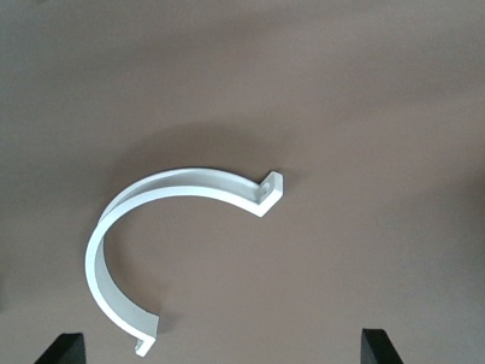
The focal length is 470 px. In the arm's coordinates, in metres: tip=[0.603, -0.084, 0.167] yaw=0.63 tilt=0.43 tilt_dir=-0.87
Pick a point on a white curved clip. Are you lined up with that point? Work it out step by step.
White curved clip: pixel (95, 259)
Spot straight below the gripper: (229, 128)
Offset right in the picture ≈ -0.103 m
Offset up in the picture ≈ -0.094 m
Picture right, in the arm's axes = (cos(yaw), sin(yaw)) = (cos(0.63), sin(0.63)) = (0.808, 0.589)
Picture up, in the arm's axes = (-sin(yaw), cos(yaw)) = (-0.589, 0.808)
Move = offset right · picture right + offset up · picture up = -0.103 · (0.808, 0.589) + (-0.094) · (-0.589, 0.808) = (-0.028, -0.137) m
New position = tip + move = (0.603, -0.084) + (-0.028, -0.137) = (0.575, -0.221) m
Distance to move = √((-0.028)² + (-0.137)²) = 0.140 m
Lined up (within 0.02 m)? 0.140 ≥ 0.02, so no
